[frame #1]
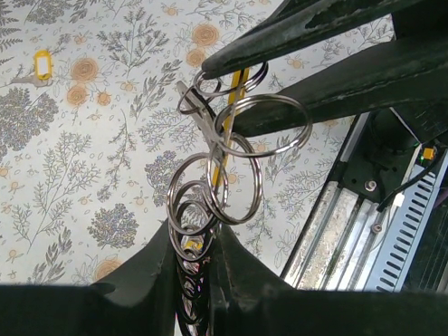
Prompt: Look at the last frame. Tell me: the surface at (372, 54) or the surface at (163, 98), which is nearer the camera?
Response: the surface at (372, 54)

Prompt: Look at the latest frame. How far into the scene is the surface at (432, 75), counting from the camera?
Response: about 0.081 m

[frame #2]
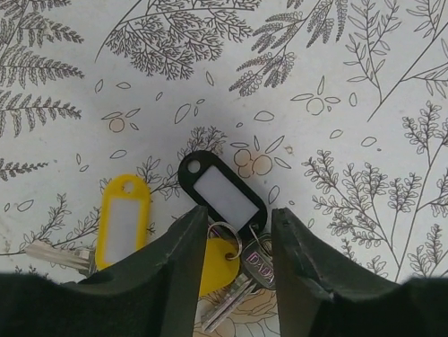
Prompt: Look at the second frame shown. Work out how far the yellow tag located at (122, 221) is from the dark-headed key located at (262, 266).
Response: about 0.067 m

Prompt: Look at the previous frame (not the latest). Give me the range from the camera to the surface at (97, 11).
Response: about 0.523 m

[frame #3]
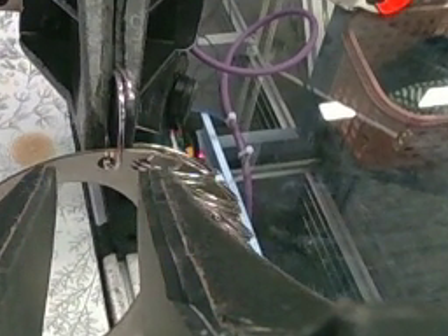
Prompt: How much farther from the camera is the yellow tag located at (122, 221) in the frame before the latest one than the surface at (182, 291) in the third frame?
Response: 0.080 m

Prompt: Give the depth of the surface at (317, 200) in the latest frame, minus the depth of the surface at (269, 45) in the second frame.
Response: 0.466 m

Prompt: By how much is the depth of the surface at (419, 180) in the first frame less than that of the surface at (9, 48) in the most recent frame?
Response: 0.239 m

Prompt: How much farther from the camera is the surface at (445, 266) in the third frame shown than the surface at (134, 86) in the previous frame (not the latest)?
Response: 0.439 m

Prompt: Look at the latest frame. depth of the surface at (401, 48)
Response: about 0.792 m

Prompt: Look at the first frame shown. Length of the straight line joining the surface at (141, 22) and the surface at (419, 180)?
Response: about 0.439 m

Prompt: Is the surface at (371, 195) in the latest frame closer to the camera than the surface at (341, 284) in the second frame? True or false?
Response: false

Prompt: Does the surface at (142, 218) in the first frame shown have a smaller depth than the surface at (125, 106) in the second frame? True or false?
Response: false

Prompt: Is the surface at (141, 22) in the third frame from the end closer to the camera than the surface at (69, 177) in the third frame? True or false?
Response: false

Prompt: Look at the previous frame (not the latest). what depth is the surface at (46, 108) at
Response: about 0.175 m

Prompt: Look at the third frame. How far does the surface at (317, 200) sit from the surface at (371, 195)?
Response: about 0.052 m

